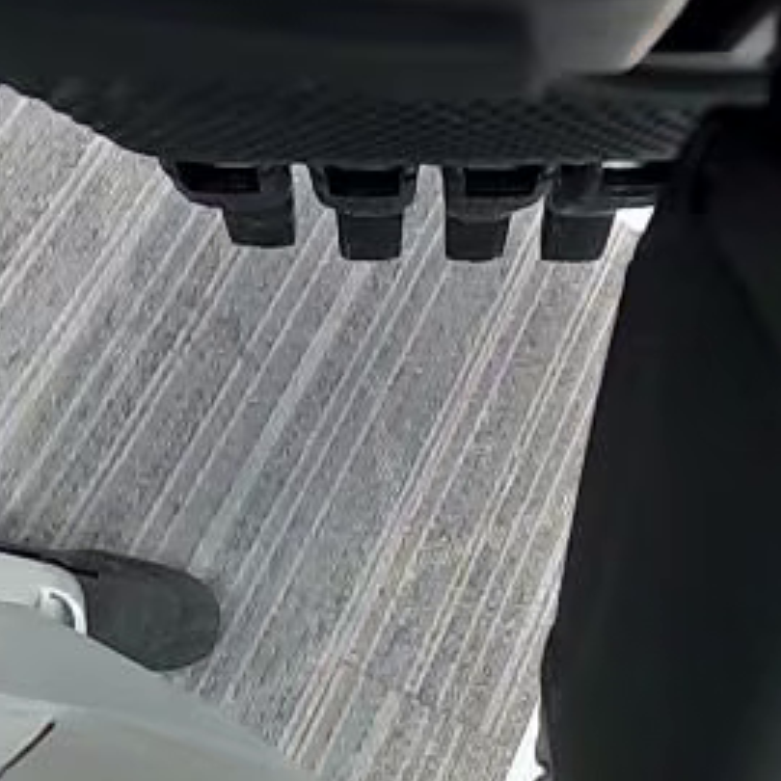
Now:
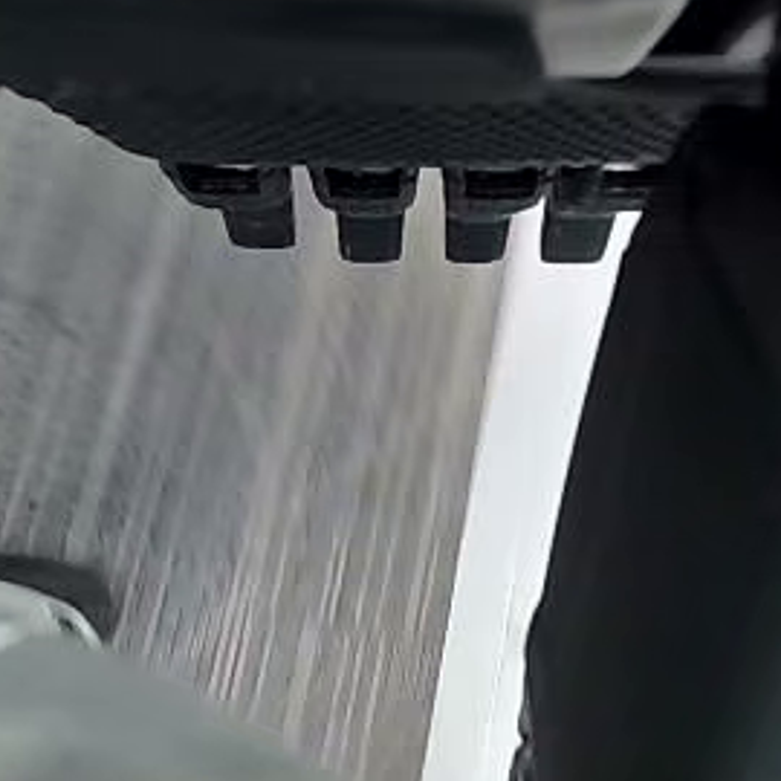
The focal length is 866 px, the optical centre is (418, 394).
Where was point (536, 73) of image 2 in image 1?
on the gripper
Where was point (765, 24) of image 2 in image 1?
on the gripper
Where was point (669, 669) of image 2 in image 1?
on the gripper
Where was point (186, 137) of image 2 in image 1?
on the gripper
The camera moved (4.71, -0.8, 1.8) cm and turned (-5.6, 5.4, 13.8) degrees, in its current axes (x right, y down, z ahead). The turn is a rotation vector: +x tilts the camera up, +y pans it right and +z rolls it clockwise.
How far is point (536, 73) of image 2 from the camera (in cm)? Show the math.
Same point in image 1: it moves with the camera, so can't triangulate
Estimated depth ≈ 5.8 cm
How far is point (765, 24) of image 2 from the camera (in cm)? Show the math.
Same point in image 1: it moves with the camera, so can't triangulate
Estimated depth ≈ 5.5 cm
